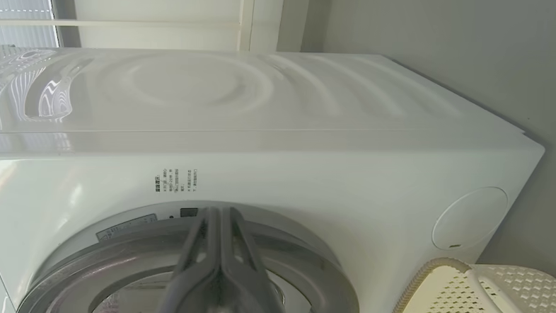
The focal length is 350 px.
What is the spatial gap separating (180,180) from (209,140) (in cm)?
5.6

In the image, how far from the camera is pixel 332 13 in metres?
1.142

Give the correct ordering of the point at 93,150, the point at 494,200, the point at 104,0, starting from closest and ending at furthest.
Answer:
the point at 93,150, the point at 494,200, the point at 104,0

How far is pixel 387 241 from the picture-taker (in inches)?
20.06

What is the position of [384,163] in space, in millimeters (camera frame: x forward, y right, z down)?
(440, 122, 10)

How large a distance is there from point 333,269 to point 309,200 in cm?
9.5

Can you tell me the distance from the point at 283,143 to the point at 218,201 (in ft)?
0.330

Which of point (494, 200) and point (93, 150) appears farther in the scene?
point (494, 200)

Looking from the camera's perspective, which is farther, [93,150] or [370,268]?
[370,268]

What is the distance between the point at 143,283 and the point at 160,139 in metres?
0.206

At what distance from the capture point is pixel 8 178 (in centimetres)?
32.5

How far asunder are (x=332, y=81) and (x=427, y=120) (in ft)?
0.611

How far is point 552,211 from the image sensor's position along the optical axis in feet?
1.666

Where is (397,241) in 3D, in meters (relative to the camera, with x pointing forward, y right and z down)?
(0.514, 0.164, 0.120)

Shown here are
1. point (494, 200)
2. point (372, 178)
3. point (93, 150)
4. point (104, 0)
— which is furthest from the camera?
point (104, 0)

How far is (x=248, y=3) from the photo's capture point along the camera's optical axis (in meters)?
1.214

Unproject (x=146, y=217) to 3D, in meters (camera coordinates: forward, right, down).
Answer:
(0.378, -0.153, 0.071)

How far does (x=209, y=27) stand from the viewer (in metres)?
1.236

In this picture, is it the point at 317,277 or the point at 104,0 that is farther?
the point at 104,0

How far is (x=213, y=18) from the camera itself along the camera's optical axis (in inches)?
49.45

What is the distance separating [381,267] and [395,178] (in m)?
0.158

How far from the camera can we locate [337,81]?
66.3 centimetres

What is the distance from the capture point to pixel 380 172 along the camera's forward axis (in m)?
0.446
